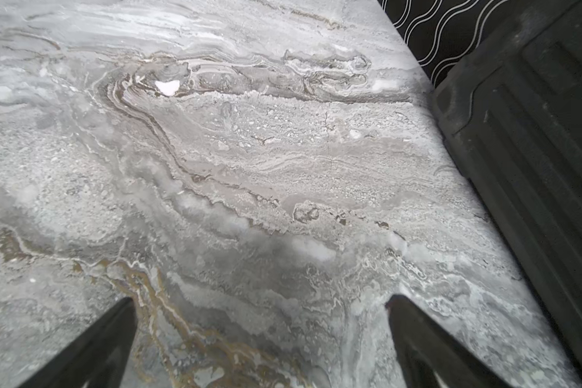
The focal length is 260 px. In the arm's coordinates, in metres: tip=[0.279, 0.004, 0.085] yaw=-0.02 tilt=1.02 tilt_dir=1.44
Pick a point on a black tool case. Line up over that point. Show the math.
Black tool case: at (564, 140)
Where the gripper would land: (245, 320)
Error right in the picture ~ 0.186 m
Error up in the picture ~ 0.092 m
Picture right, in the arm's axes = (cos(yaw), sin(yaw)) = (cos(-0.02), sin(-0.02)) = (1.000, -0.020)
Picture up, in the arm's axes = (-sin(yaw), cos(yaw)) = (0.020, 1.000)
Move = error right * picture right + error up * picture up = 0.186 * (1.000, -0.020) + 0.092 * (0.020, 1.000) = (0.188, 0.088) m
Target = tip + move = (0.279, 0.004) + (0.188, 0.088) = (0.467, 0.092) m
Distance to move = sqrt(0.188**2 + 0.088**2) = 0.208 m
Lined up already (within 0.02 m)? 0.208 >= 0.02, so no
